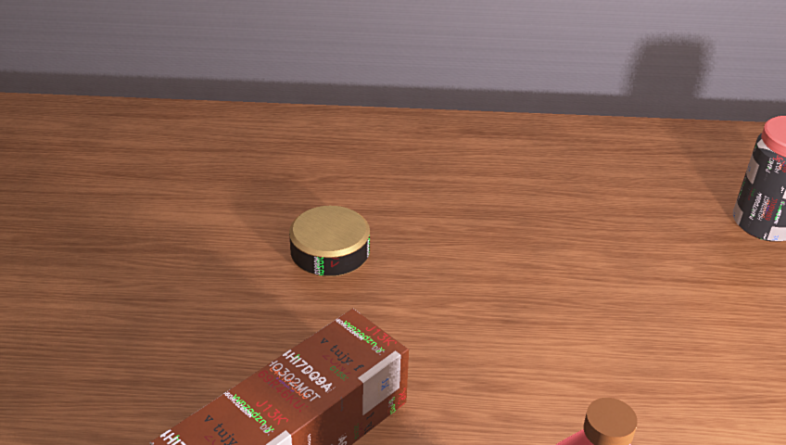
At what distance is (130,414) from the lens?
0.774 meters

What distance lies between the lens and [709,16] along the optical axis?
4.006 feet

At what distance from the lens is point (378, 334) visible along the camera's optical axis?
29.93 inches

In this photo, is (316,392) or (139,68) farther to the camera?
(139,68)

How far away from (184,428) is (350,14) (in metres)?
0.727

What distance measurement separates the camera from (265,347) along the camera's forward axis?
840mm

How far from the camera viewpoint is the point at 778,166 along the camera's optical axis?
92.3 centimetres

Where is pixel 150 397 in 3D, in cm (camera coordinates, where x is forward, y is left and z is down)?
(79.0, 21.7, 15.6)

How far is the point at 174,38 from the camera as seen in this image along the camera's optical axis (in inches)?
50.10

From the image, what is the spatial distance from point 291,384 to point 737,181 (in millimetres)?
642

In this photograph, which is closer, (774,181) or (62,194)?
(774,181)

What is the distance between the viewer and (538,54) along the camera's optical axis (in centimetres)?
126.7

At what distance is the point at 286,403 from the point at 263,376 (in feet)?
0.115

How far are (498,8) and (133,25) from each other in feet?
1.701

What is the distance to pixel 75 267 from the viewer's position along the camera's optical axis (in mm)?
923

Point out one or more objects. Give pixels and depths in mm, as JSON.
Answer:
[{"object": "can", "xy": [329, 241], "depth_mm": 911}]

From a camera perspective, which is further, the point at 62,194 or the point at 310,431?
the point at 62,194

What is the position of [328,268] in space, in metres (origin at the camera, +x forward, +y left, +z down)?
(0.908, 0.066, 0.047)
